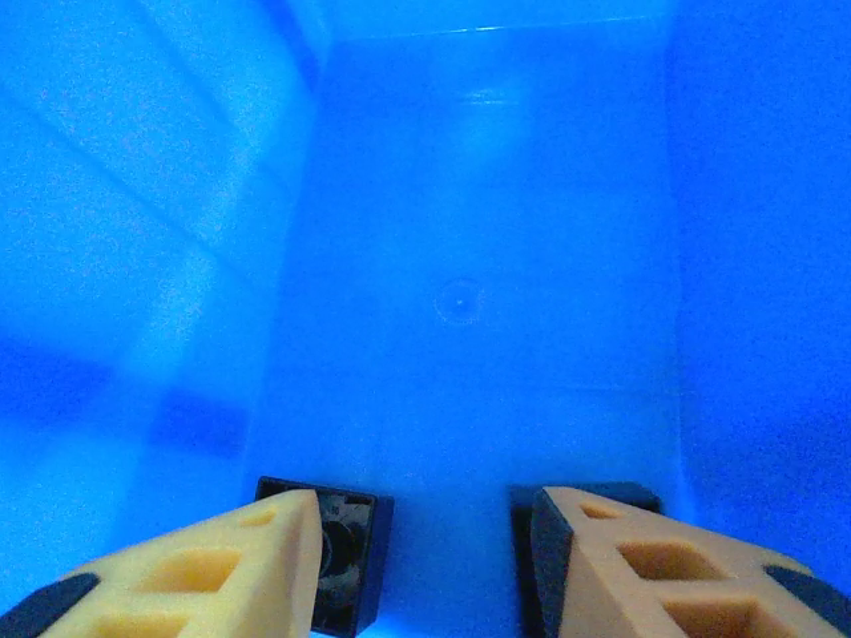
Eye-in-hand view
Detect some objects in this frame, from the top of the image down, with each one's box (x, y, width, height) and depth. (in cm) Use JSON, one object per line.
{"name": "blue plastic bin", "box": [0, 0, 851, 637], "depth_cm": 16.7}
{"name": "black plastic box", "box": [255, 477, 139, 161], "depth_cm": 12.8}

